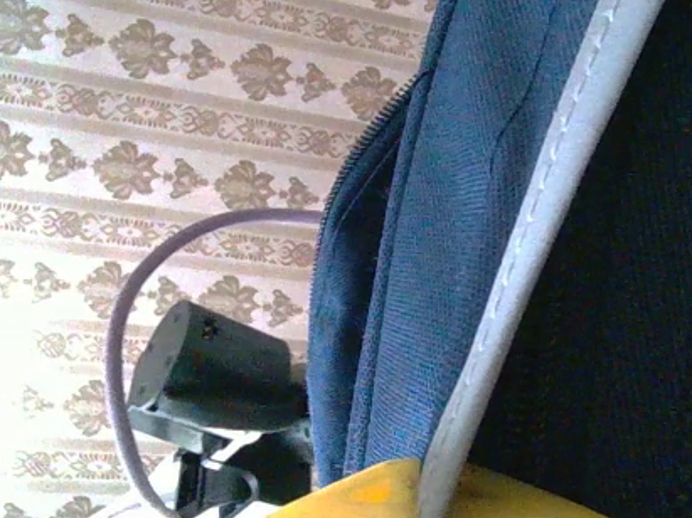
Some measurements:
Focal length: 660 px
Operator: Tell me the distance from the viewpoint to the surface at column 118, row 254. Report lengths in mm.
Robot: It's roughly 797 millimetres from the lens.
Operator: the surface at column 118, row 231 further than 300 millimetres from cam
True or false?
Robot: True
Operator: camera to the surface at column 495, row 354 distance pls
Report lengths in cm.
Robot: Around 7.7 centimetres.
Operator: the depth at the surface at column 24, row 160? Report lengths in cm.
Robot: Approximately 76.8 centimetres.
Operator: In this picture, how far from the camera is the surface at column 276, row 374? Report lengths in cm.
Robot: Roughly 33.1 centimetres.
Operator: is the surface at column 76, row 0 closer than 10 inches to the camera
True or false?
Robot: False
